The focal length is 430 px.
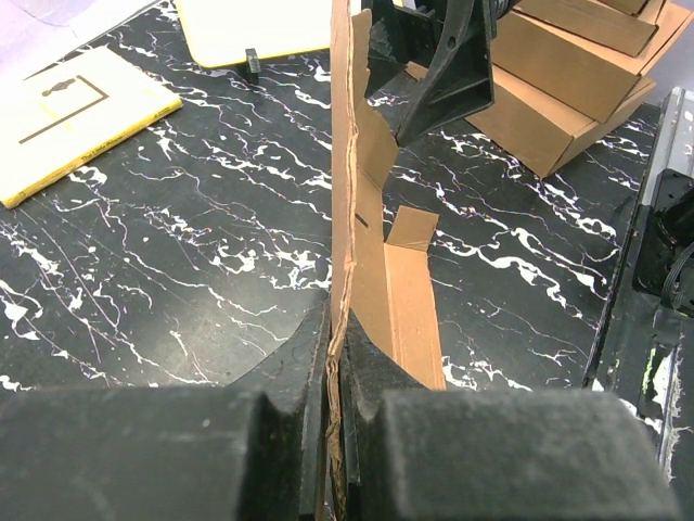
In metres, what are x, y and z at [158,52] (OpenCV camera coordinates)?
(-0.240, -0.281, 0.561)

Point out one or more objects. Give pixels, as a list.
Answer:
- thin cardboard wall (345,217)

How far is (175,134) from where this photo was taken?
1.596ft

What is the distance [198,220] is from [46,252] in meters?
0.141

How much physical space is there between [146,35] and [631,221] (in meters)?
0.663

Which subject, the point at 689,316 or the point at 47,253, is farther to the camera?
the point at 689,316

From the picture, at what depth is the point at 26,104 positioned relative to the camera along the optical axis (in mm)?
470

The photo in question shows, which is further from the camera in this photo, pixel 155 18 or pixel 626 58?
pixel 155 18

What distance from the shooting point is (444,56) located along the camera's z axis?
0.292 m

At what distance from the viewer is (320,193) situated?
0.460 metres

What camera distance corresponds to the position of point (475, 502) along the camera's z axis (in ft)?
0.094

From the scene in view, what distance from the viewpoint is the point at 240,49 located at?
522 millimetres

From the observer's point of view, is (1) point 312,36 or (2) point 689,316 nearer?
(2) point 689,316

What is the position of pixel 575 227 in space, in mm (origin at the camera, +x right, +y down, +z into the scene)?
(261, -40, 467)

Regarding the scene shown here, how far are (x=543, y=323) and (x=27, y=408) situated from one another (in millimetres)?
430

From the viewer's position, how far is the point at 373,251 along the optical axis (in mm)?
378

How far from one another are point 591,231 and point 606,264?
42 millimetres

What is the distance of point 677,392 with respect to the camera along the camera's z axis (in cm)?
37.5
